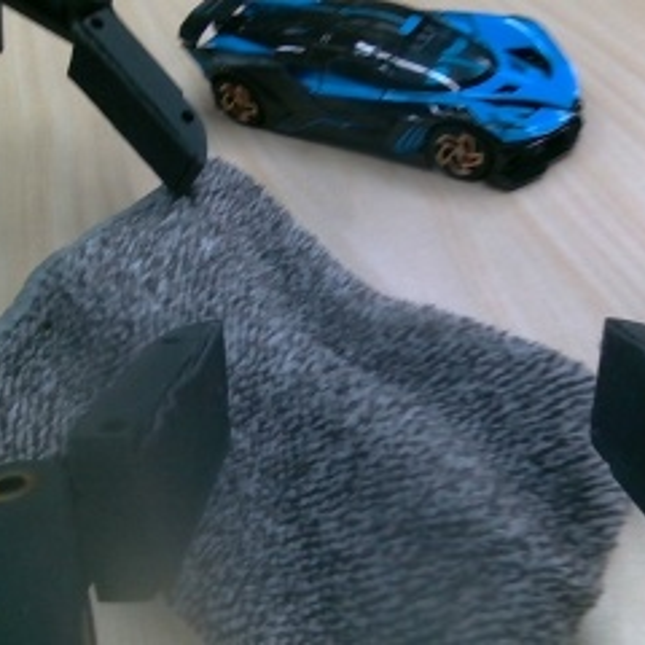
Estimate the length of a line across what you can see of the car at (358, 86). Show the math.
True span ~ 13.9 cm
Edges: (203, 70), (583, 110)
Apparent span = sqrt((583 - 203)**2 + (110 - 70)**2) = 382 px
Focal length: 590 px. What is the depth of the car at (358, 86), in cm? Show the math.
Depth = focal length * true span / apparent span = 590 * 13.9 / 382 = 21.5 cm
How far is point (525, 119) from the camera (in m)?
0.19
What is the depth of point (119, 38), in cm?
13.4
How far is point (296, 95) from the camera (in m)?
0.21
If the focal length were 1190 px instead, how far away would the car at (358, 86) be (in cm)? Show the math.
Depth = focal length * true span / apparent span = 1190 * 13.9 / 382 = 43.3 cm
